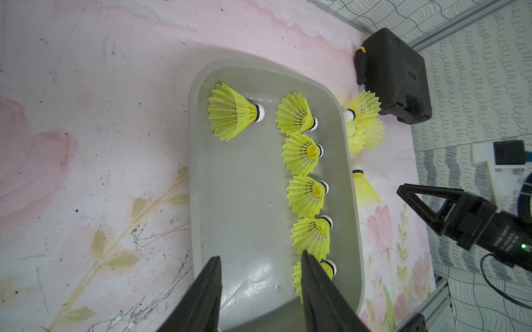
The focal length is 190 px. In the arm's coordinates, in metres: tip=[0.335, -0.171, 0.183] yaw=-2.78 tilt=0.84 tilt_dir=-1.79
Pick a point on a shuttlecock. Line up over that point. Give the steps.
Shuttlecock: pixel (233, 112)
Going straight down, the gripper lands at: (193, 230)
Error right in the picture ~ 0.028 m
Error up in the picture ~ 0.135 m
Picture right, in the arm's axes = (cos(yaw), sin(yaw)) = (cos(-2.78), sin(-2.78)) = (-0.935, -0.354)
Picture up, in the arm's axes = (-sin(yaw), cos(yaw)) = (0.354, -0.935)
Move = error right * picture right + error up * picture up = 0.028 * (-0.935, -0.354) + 0.135 * (0.354, -0.935) = (0.022, -0.136) m
New position = tip + move = (0.335, -0.171) + (0.022, -0.136) = (0.357, -0.307) m
Distance to move = sqrt(0.022**2 + (-0.136)**2) = 0.138 m
Already lined up (within 0.02 m)? 0.138 >= 0.02, so no
